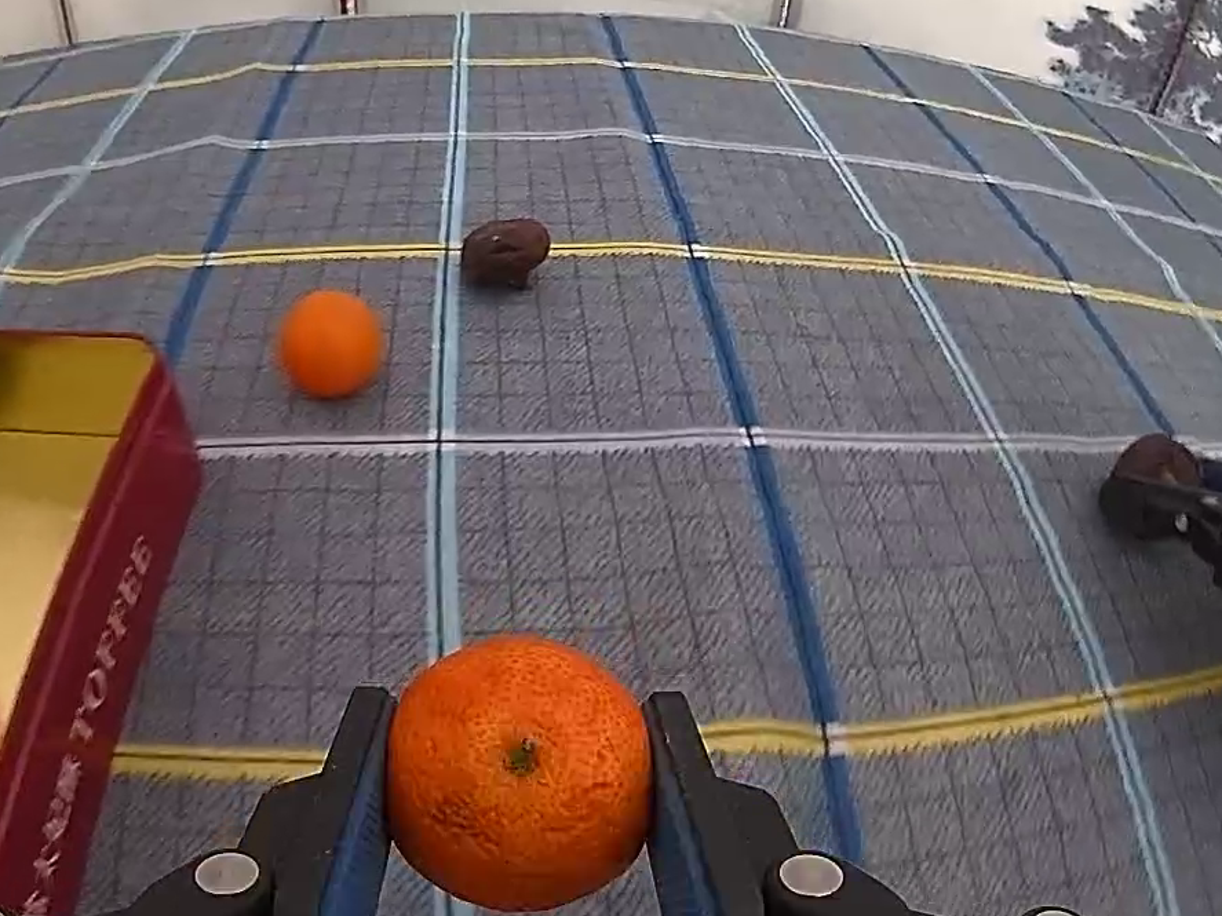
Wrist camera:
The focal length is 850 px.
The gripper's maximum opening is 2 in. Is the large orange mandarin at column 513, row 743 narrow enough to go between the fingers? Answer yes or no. yes
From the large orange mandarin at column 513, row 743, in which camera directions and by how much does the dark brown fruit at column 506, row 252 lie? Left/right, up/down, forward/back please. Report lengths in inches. left by 0.1 in, up by 4.6 in, forward by 8.4 in
